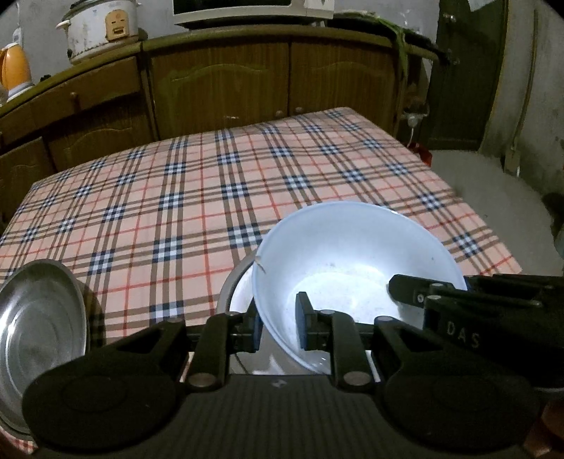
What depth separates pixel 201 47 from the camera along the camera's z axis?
0.507 meters

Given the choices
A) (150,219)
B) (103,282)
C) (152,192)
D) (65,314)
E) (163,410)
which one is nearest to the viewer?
(163,410)

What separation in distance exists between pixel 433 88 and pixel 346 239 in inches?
64.23

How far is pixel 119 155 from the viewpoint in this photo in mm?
491

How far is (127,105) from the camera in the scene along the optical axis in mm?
561

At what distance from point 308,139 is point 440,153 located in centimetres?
152.5

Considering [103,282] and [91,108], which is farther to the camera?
[91,108]

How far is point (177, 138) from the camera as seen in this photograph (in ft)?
1.795

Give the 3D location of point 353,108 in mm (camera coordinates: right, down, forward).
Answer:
(222, -408, 714)

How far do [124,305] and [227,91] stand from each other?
59.3cm

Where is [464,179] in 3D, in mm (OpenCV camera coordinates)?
(1162, -390, 1331)

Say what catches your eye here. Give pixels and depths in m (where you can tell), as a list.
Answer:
- checked counter [212,197]: 0.381 m
- metal bowl [233,286]

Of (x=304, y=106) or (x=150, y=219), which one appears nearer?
(x=150, y=219)

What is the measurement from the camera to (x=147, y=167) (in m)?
0.444

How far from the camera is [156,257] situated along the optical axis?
29.7 centimetres

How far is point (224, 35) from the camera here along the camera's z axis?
1.620 ft

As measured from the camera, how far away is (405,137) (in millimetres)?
832

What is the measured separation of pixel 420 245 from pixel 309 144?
400 mm
